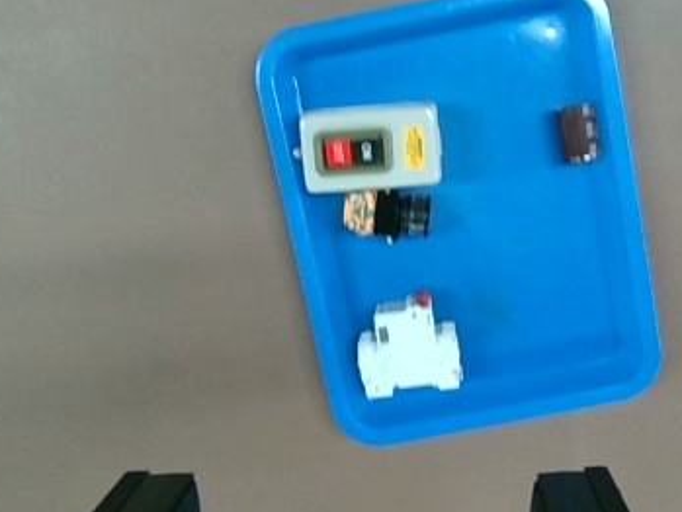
What's the camera depth reading for pixel x=145, y=83?
(a) 37.7 inches (b) 23.7 inches (c) 14.9 inches
(b)

Guess how far pixel x=124, y=43 is from the lens.
(a) 23.5 inches (b) 12.4 inches
(a)

Tell me how far into the scene pixel x=542, y=305 sits, measured from the camera.
(a) 23.9 inches (b) 16.7 inches
(a)

Find the real distance, not the image one, between pixel x=145, y=83 and pixel x=614, y=270.
(a) 30.1 inches (b) 8.2 inches (c) 15.7 inches
(c)

